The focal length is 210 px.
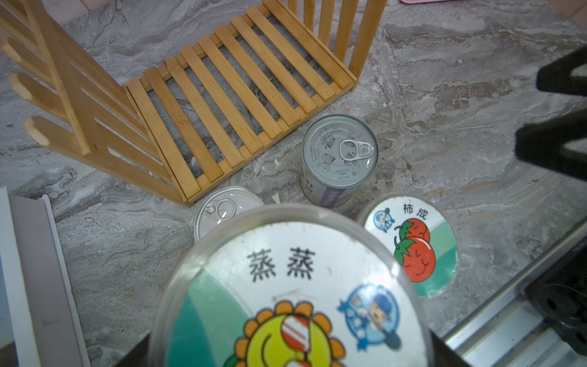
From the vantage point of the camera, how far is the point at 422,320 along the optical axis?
6.2 centimetres

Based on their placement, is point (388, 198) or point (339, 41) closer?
point (388, 198)

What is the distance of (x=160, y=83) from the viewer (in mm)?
303

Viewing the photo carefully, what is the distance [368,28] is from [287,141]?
0.151 metres

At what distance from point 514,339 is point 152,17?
0.669 m

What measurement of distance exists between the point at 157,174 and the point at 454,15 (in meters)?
0.502

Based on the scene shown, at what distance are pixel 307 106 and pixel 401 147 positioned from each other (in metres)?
0.139

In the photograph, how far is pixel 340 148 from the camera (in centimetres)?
19.8

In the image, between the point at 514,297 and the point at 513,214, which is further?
the point at 513,214

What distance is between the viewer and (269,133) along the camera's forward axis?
26.9 cm

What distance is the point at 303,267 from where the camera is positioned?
63mm

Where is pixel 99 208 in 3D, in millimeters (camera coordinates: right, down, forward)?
(-256, 27, 279)

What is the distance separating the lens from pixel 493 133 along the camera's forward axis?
28.2 centimetres

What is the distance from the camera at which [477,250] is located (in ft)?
0.800

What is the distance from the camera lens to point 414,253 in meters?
0.164

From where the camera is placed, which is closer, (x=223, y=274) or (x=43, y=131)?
(x=223, y=274)

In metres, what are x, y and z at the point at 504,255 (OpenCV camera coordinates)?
(0.255, 0.075, 0.241)

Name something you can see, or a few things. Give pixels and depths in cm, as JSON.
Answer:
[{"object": "sunflower jar", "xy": [292, 286], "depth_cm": 6.1}]
